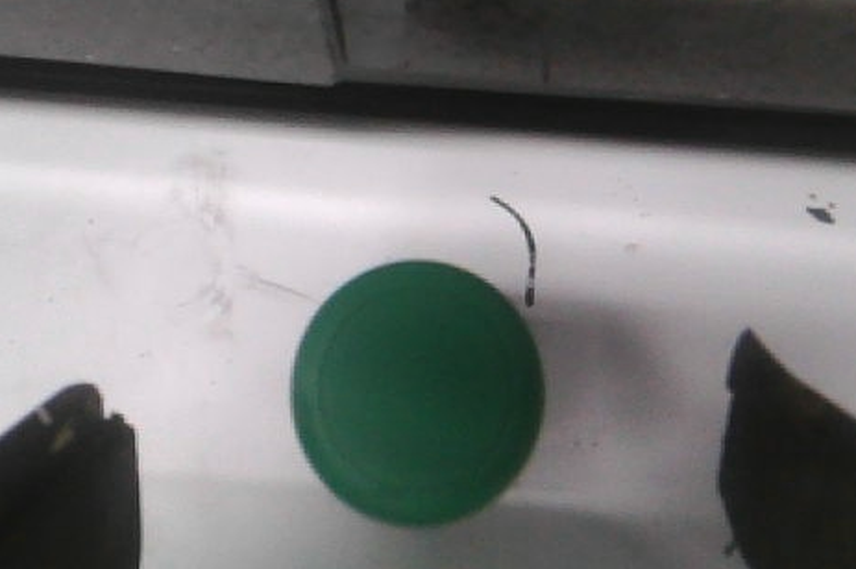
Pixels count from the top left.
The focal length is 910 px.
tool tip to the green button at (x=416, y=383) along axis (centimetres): 1.9
